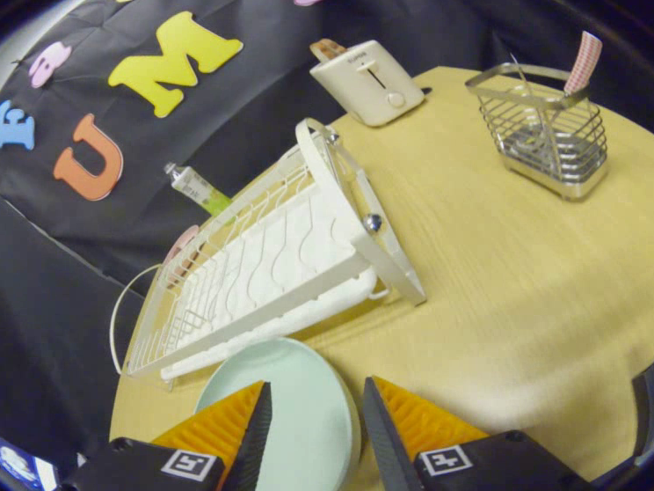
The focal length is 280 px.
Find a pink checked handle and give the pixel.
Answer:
(583, 62)

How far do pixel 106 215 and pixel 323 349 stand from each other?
1.016 metres

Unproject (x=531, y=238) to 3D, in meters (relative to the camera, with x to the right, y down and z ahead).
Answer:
(0.141, -0.010, 0.157)

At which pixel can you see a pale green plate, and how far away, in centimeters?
[300,442], 15.6 centimeters

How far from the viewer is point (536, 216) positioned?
0.165 metres

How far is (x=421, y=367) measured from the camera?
148 millimetres

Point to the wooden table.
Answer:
(537, 301)

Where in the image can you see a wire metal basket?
[546, 138]

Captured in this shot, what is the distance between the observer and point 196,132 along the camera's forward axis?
70.3 cm

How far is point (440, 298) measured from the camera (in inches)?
6.94

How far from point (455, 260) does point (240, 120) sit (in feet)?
2.434

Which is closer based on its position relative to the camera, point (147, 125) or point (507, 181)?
point (507, 181)

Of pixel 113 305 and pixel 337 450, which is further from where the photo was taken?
pixel 113 305

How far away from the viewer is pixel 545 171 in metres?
0.160

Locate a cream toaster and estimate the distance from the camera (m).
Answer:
[366,81], 0.379 m

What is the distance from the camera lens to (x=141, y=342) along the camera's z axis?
0.325 m

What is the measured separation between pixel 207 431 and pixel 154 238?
1011 millimetres

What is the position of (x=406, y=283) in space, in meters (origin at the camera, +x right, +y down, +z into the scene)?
(0.049, 0.026, 0.167)

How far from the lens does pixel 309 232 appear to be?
35.1 centimetres

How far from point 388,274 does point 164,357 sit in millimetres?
254

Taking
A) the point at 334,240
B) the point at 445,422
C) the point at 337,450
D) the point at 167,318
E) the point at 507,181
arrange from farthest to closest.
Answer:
the point at 167,318 > the point at 334,240 > the point at 507,181 > the point at 337,450 > the point at 445,422

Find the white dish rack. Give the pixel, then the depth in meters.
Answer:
(273, 257), 0.364 meters

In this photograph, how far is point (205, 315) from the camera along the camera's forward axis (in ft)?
1.227
